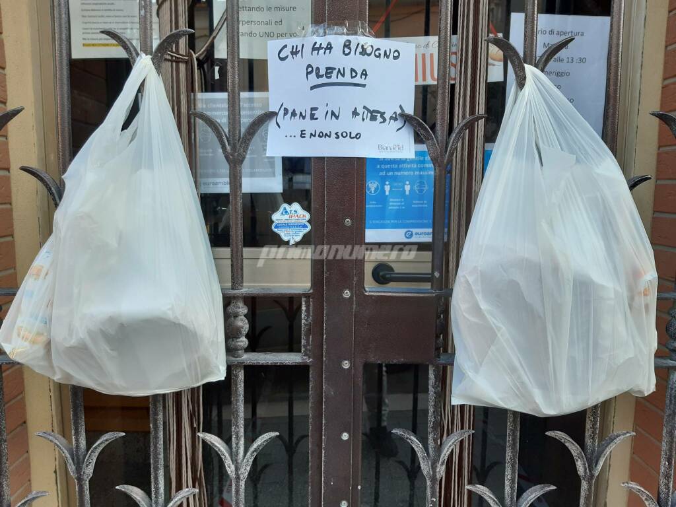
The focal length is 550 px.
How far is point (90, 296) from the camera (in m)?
0.946
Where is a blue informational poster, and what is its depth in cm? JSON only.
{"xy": [402, 197], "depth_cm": 136.1}
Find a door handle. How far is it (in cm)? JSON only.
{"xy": [393, 276], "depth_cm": 138.5}
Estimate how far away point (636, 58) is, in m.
1.282
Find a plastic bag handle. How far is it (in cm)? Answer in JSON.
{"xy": [124, 101], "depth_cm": 98.1}
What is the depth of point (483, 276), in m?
0.971
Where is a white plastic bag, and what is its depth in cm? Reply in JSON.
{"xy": [552, 269], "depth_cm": 95.0}
